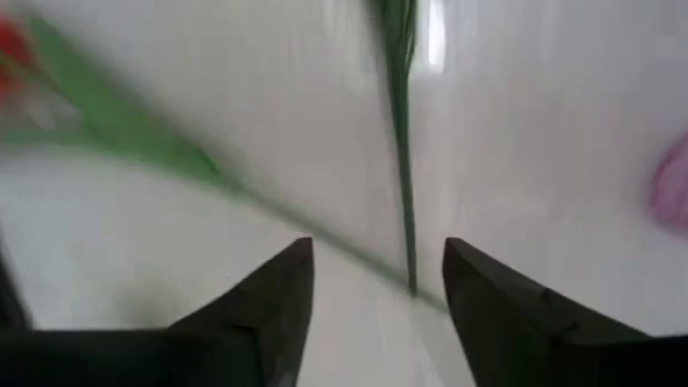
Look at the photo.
Q1. What distance is there between point (299, 332) and point (182, 314) (mm)? Leave out the unit.
A1. 149

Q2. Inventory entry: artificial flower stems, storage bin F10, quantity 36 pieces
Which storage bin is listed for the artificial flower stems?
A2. The stems are listed in storage bin F10.

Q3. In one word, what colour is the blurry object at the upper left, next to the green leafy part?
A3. Red

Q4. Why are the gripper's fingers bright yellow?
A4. They aren't yellow; the gripper's fingers are black.

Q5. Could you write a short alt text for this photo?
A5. Two green stems cross on a pale, shiny surface in front of a pair of black gripper fingers.

